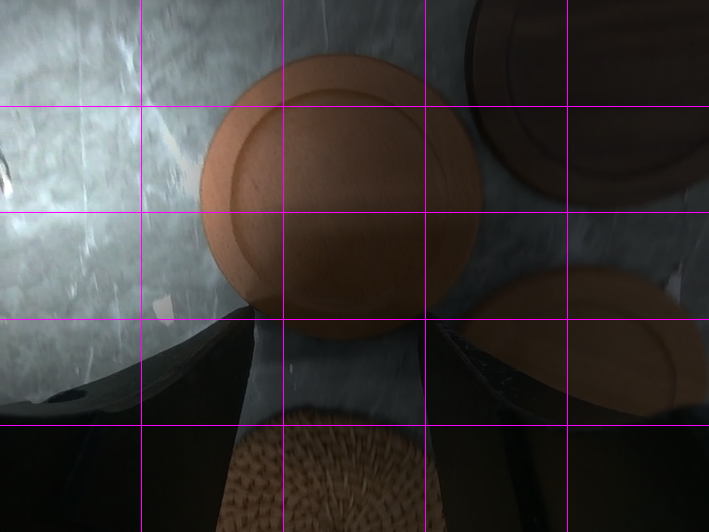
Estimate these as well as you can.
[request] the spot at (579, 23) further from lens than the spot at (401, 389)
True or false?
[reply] False.
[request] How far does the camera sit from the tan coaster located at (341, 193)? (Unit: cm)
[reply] From where the picture was taken, the tan coaster located at (341, 193) is about 13.8 centimeters away.
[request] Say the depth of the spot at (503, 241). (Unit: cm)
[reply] In this image, the depth of the spot at (503, 241) is roughly 14.4 centimeters.
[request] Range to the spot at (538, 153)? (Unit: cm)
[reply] The camera is separated from the spot at (538, 153) by 13.1 centimeters.
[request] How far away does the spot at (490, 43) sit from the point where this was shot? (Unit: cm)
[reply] The camera sees the spot at (490, 43) at a depth of 12.4 centimeters.
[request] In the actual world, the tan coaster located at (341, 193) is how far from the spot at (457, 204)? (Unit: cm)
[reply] Measured point to point, the tan coaster located at (341, 193) and the spot at (457, 204) are 3.6 centimeters apart.
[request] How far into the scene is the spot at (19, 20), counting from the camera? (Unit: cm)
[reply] From the viewpoint of this photo, the spot at (19, 20) is 13.7 centimeters away.
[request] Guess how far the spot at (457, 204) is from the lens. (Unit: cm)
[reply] The estimated depth of the spot at (457, 204) from the camera is 13.6 centimeters.
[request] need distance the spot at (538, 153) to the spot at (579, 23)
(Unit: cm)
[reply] The straight-line distance between the spot at (538, 153) and the spot at (579, 23) is 3.7 centimeters.
